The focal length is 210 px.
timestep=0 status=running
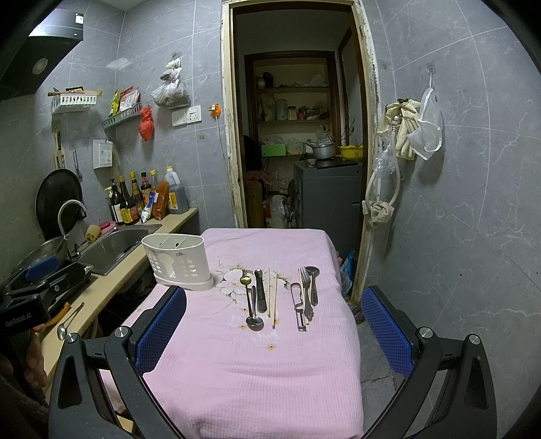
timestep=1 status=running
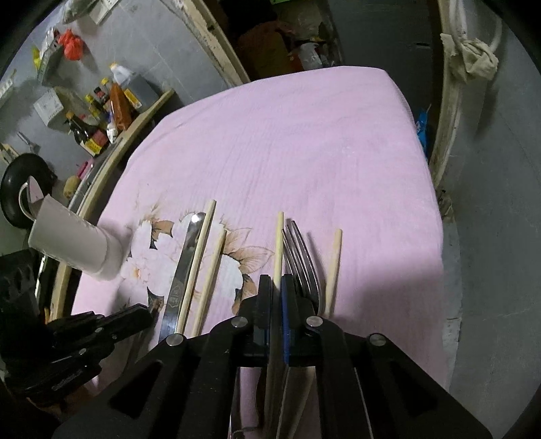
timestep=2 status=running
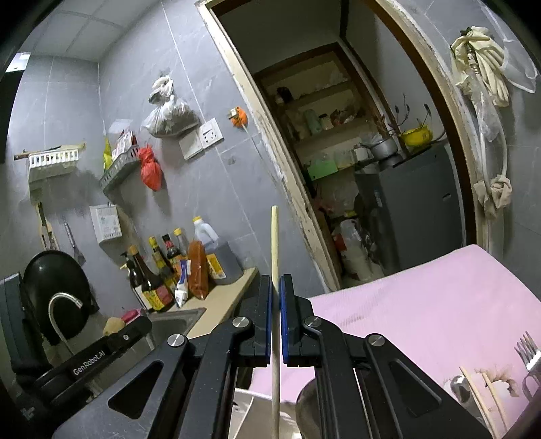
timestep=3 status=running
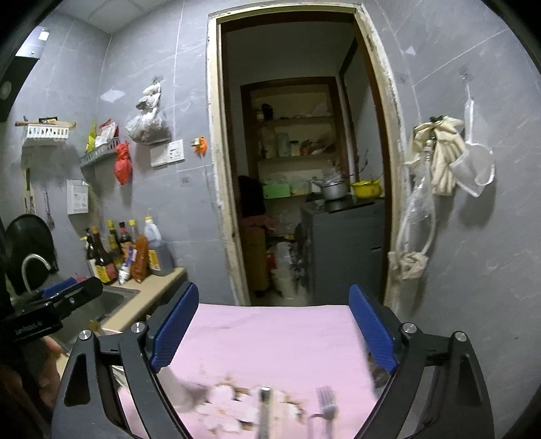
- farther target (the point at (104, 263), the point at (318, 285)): the point at (318, 285)
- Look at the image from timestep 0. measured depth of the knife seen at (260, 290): 0.479 metres
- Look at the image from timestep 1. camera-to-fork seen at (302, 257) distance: 0.126 metres
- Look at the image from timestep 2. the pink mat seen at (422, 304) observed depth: 0.251 metres
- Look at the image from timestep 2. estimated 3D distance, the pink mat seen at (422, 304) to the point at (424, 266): 0.110 metres
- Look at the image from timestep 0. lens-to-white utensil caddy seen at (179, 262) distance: 0.456 metres
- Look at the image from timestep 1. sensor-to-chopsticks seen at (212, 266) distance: 0.150 metres
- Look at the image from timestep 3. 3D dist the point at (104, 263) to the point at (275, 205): 1.609 metres
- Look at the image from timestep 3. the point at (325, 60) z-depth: 1.545 metres
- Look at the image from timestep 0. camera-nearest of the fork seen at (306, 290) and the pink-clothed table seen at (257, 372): the pink-clothed table
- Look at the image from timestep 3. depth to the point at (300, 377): 0.311 metres
